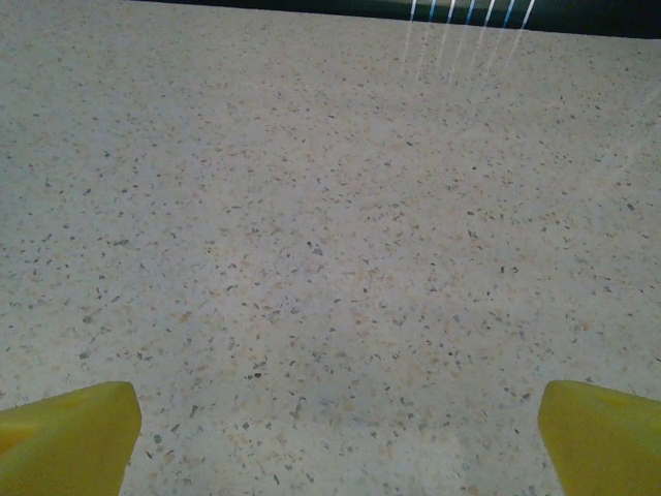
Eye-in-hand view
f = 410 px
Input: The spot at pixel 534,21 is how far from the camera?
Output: Approx. 39 cm.
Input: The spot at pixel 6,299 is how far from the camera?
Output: Approx. 18 cm.
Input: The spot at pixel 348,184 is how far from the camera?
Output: Approx. 24 cm.
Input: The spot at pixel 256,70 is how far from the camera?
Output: Approx. 31 cm.
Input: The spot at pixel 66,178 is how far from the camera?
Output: Approx. 23 cm.
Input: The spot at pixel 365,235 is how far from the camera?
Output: Approx. 22 cm.
